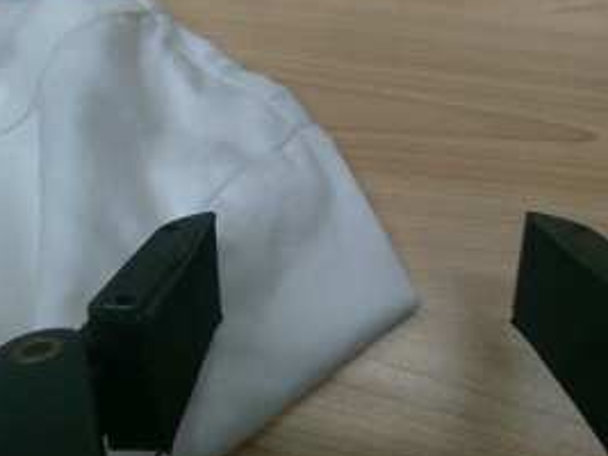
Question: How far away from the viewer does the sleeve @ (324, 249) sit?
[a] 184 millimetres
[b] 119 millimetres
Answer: [b] 119 millimetres

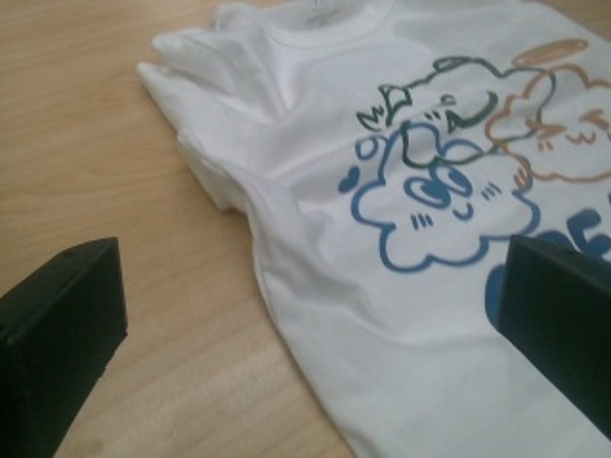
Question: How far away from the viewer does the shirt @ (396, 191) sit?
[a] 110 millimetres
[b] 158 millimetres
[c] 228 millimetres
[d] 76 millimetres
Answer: [c] 228 millimetres

